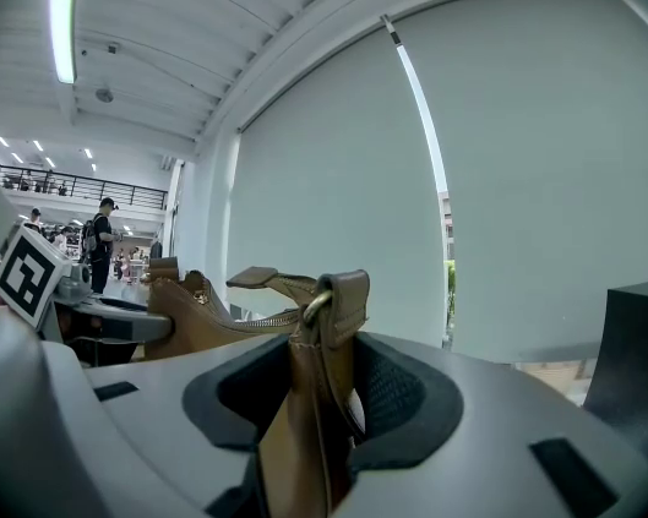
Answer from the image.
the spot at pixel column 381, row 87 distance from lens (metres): 0.674
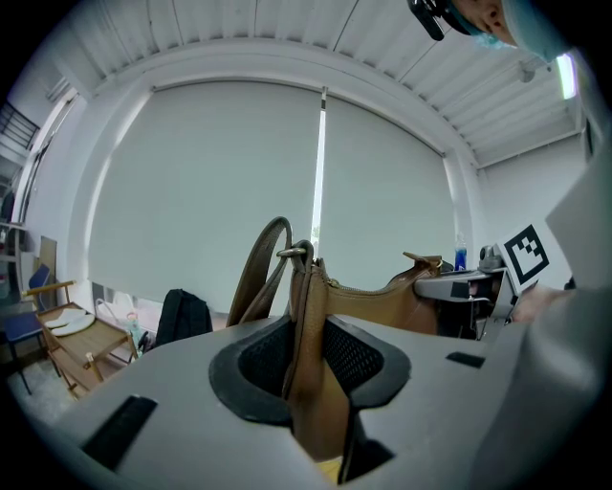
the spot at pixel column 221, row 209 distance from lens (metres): 0.717
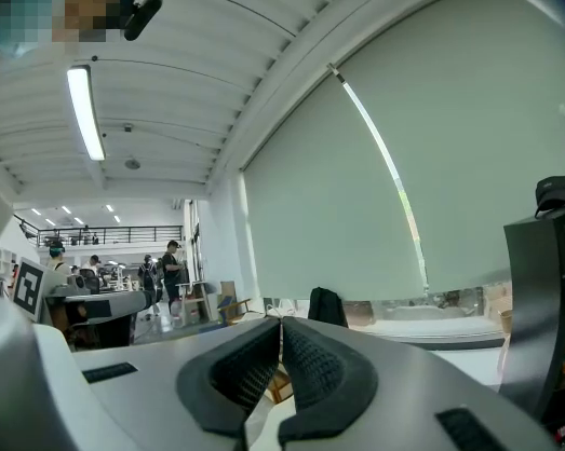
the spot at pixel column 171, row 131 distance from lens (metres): 1.683
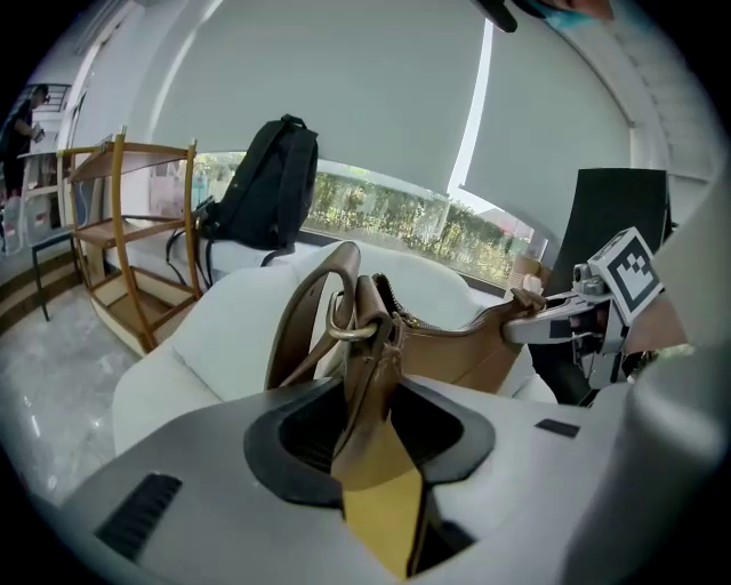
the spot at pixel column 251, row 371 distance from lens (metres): 0.241
